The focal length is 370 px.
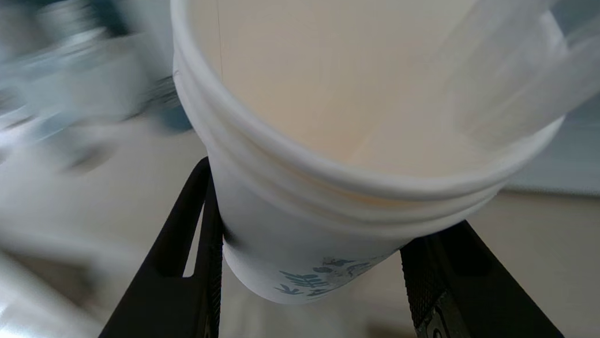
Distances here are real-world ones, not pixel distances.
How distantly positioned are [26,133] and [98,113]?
0.645 feet

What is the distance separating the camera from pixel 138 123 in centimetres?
71.2

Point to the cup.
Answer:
(310,205)

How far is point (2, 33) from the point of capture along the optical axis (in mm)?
717

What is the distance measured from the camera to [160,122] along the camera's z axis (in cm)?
69.8

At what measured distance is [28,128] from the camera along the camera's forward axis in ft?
2.589

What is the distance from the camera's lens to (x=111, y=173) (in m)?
0.617

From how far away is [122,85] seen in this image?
68.3cm

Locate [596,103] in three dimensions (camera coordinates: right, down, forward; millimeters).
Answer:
(317, -69, 422)

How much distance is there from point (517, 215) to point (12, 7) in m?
0.986

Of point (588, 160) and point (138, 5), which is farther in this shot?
point (138, 5)

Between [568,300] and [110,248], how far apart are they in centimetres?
52.6

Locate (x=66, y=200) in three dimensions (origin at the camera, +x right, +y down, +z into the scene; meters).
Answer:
(-0.385, 0.052, 0.590)

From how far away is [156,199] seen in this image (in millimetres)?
549

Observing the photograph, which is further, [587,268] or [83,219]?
[83,219]

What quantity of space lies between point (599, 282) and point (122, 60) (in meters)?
0.756

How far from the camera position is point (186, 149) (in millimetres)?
621
